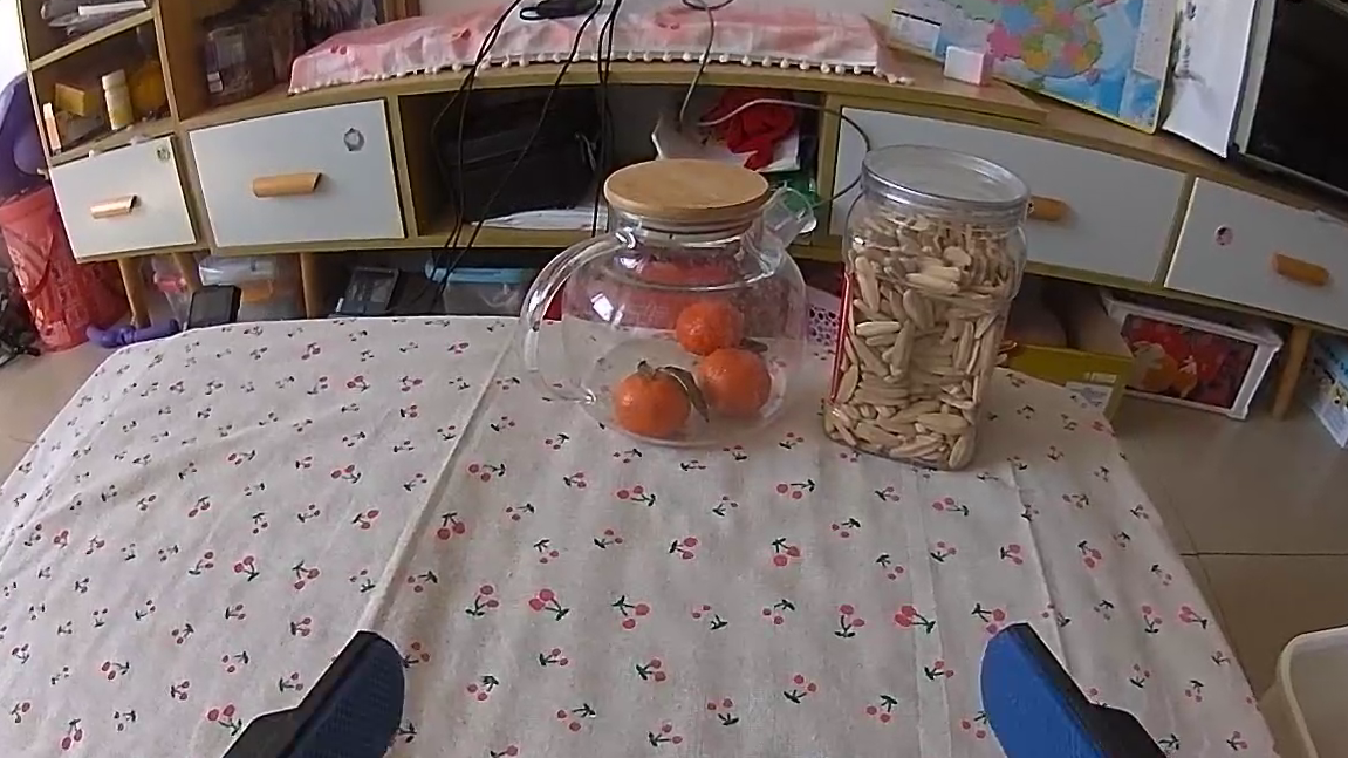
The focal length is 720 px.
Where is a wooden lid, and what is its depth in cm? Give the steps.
Position in the image: (678, 195)
Endpoints: (604, 193), (770, 193)
Size in the image = 770 - 604 = 166 px
Physical size: about 8.2 cm
Depth = focal length * physical size / size in the image = 720 * 8.2 / 166 = 35.6 cm
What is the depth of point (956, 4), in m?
0.838
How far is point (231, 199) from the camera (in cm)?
88.2
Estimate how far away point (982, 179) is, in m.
0.316
